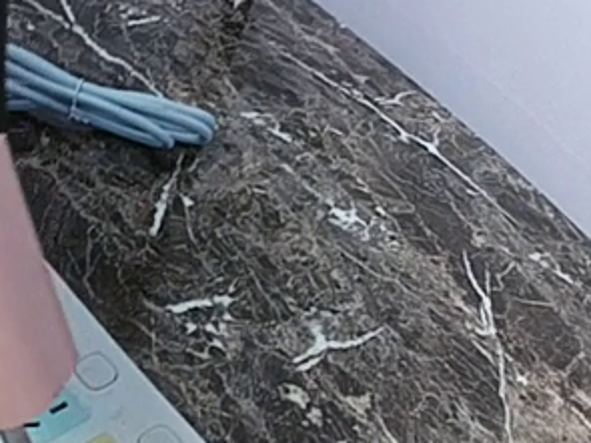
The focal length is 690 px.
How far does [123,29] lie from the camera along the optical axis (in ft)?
1.82

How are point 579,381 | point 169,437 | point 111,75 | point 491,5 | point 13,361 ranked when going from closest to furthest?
point 13,361, point 169,437, point 579,381, point 111,75, point 491,5

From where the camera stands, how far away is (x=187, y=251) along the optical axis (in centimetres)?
38.7

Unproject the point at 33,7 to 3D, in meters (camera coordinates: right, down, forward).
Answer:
(-0.220, -0.183, 0.532)

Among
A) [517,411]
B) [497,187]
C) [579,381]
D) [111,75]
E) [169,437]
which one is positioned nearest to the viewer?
[169,437]

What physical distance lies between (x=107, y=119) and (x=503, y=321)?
0.961ft

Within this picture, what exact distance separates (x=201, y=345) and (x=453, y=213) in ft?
0.86

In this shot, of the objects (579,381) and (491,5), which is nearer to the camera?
(579,381)

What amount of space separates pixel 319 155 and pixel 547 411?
0.25m

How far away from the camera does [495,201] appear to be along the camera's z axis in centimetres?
56.7

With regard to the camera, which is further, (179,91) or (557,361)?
(179,91)

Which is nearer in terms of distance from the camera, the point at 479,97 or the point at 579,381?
the point at 579,381

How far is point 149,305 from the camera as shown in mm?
346

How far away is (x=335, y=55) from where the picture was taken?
2.184 ft

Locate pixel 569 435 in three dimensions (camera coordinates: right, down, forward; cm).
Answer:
(17.1, 13.1, 38.9)

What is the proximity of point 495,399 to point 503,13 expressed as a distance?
40.3 cm

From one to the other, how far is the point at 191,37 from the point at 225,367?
0.35 meters

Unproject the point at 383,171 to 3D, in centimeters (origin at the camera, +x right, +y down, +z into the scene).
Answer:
(6.9, -3.9, 53.2)

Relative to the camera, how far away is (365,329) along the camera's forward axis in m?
0.39

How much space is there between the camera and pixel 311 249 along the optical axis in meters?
0.43

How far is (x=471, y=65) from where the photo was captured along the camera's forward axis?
67.2 cm

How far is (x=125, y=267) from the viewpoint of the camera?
14.13 inches
